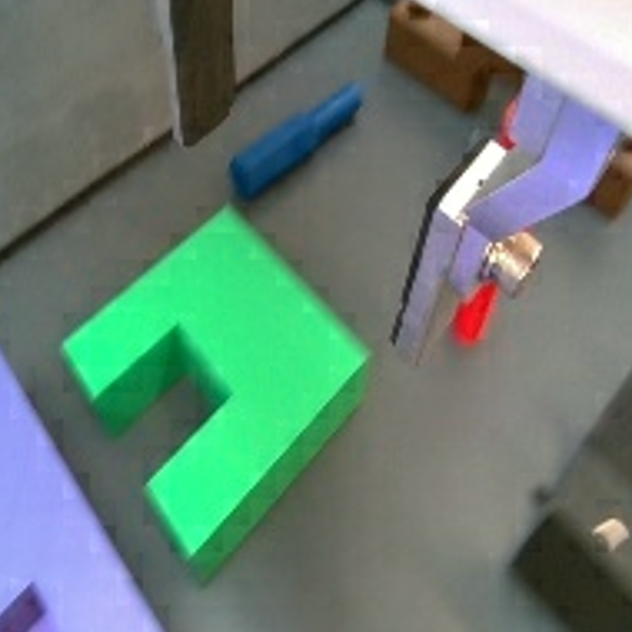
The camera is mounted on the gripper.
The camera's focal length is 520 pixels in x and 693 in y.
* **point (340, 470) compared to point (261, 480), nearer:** point (261, 480)
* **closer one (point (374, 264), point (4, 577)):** point (4, 577)
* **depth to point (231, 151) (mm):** 343
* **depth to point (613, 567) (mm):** 180
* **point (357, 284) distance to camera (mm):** 295
